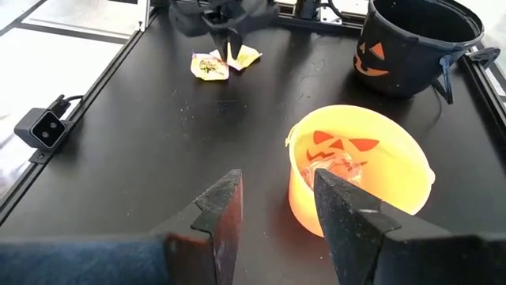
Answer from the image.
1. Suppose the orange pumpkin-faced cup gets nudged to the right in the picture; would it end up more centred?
no
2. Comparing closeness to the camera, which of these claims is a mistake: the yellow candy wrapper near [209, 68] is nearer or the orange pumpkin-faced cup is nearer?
the yellow candy wrapper is nearer
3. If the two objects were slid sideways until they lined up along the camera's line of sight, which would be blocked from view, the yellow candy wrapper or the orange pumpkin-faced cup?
the yellow candy wrapper
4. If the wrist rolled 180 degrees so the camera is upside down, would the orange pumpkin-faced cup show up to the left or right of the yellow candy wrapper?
left
